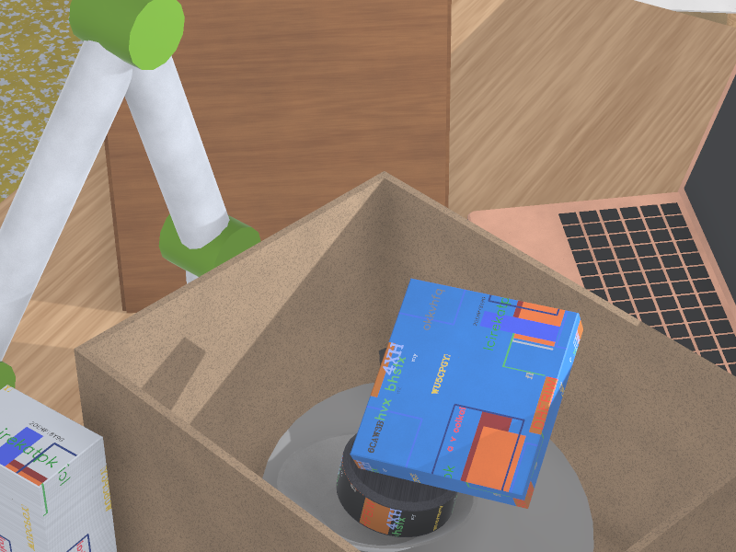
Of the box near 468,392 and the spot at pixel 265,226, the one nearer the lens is the box near 468,392.
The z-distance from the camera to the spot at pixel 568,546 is 4.9 feet.
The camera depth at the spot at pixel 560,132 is 6.7 feet.
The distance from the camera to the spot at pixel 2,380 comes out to 5.4 feet.
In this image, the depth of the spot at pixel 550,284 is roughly 5.0 feet.
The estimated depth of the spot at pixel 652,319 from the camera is 5.9 feet.
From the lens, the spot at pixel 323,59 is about 5.5 feet away.
